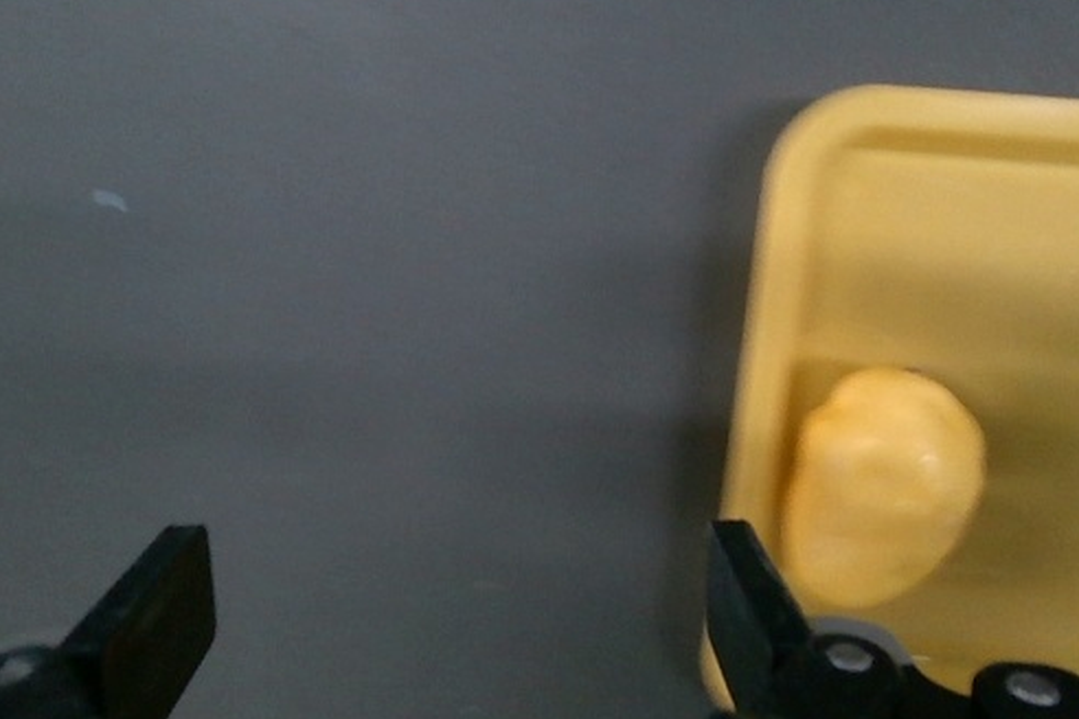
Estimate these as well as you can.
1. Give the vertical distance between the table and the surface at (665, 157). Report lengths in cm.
0.0 cm
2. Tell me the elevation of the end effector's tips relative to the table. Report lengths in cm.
18.4 cm
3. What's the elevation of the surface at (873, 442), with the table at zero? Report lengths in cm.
4.5 cm
